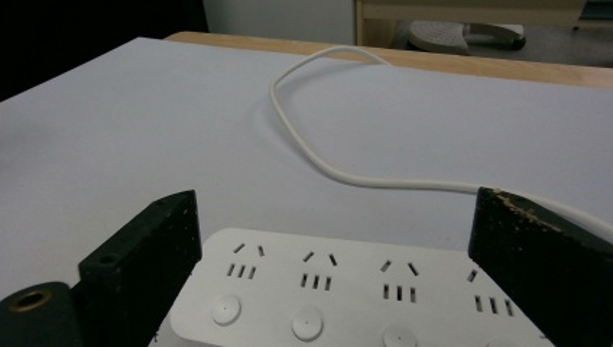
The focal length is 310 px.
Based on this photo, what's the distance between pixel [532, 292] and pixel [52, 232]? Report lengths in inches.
12 in
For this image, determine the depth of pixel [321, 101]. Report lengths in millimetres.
344 mm
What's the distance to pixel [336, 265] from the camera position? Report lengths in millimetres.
165 mm
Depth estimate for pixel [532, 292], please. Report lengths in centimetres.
7 cm
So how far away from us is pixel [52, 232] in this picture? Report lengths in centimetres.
25 cm
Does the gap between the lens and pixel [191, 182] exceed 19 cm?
Yes
